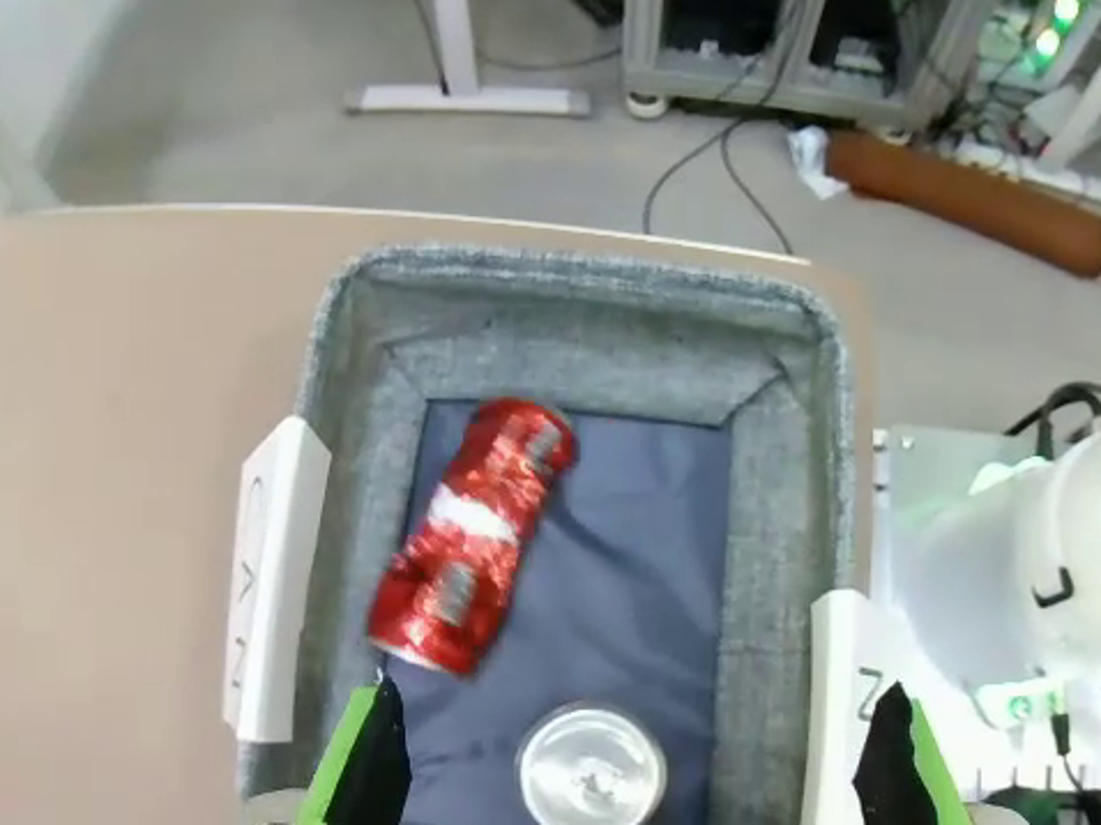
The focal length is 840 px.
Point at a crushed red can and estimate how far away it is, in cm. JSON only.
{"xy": [468, 533], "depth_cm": 37.9}
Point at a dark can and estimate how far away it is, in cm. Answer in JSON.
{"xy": [593, 777], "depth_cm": 27.8}
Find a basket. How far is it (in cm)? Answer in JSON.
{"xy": [779, 524], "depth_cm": 38.9}
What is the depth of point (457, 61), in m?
1.360
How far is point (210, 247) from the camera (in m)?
0.469
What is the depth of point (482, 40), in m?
1.564
